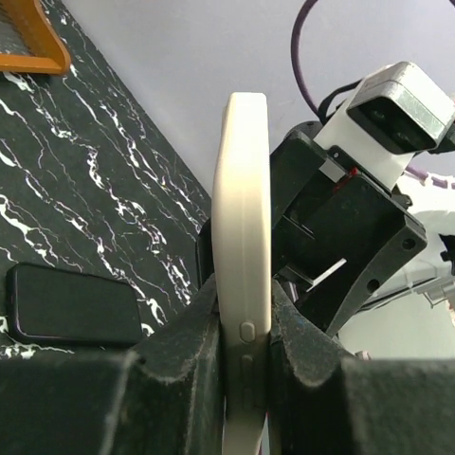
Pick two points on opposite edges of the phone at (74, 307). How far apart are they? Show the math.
True size ~ 7.5 cm
Edges: (72, 344), (76, 272)
Size in pixels = sqrt((76 - 72)**2 + (344 - 272)**2) = 72 px
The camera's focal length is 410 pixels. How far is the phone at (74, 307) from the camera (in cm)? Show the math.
Distance = focal length * true size / size in pixels = 410 * 7.5 / 72 = 42.7 cm
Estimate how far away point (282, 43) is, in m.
0.697
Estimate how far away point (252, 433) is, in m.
0.110
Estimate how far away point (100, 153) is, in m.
0.571
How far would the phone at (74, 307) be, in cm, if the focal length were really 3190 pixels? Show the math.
Distance = focal length * true size / size in pixels = 3190 * 7.5 / 72 = 332.3 cm
